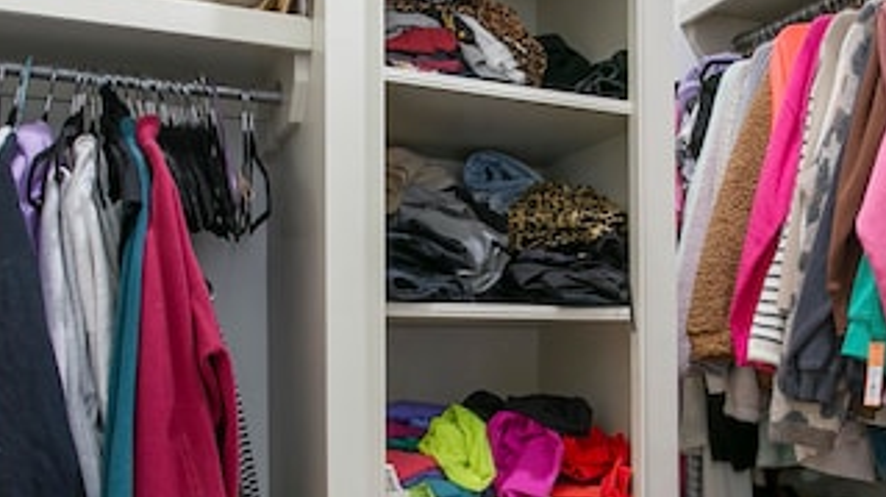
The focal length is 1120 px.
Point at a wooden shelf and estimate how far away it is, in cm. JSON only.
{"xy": [495, 118], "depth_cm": 176.7}
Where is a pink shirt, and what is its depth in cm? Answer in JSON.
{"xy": [179, 440], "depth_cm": 143.3}
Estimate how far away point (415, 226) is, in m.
1.651
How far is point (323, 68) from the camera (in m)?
1.514
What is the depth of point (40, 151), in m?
1.478
